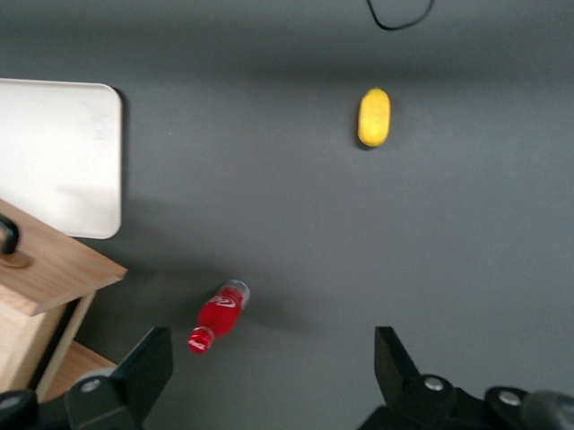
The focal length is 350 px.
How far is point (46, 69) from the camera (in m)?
0.591
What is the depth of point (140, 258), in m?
0.624
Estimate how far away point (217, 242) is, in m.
0.612
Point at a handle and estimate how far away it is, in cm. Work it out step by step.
Location: (6, 224)
Edge pixels: (9, 219), (9, 253)
Size in pixels = 253 − 219 = 34 px
Real size ≈ 3.5 cm
Depth = focal length × real size ÷ size in pixels = 350 × 3.5 ÷ 34 = 36.0 cm
